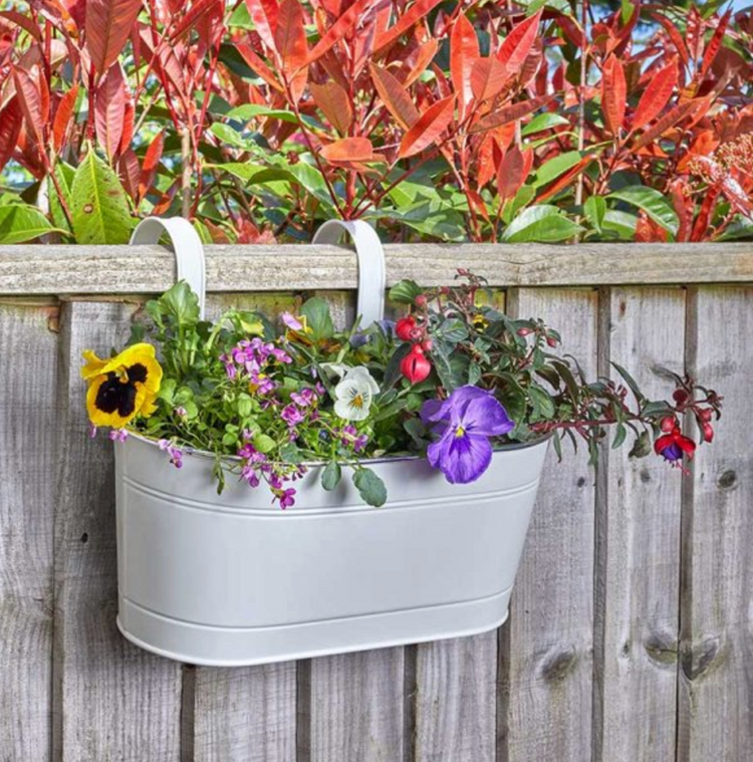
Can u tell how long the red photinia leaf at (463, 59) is Approximately 8cm.
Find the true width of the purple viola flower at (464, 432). Just about 6cm.
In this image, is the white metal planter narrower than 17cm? No
